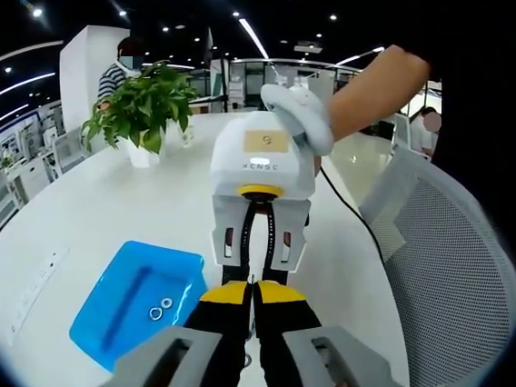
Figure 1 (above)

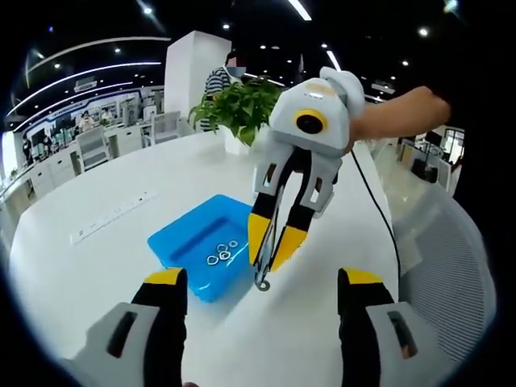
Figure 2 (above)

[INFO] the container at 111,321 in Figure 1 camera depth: 14.5 centimeters.
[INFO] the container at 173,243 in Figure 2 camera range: 23.9 centimeters.
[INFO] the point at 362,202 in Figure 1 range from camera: 38.0 centimeters.
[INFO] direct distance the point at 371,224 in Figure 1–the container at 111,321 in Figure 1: 47.2 centimeters.
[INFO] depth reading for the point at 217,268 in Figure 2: 23.3 centimeters.
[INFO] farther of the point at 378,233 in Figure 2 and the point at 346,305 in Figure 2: The point at 378,233 in Figure 2.
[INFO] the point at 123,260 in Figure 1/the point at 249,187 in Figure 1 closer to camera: The point at 249,187 in Figure 1.
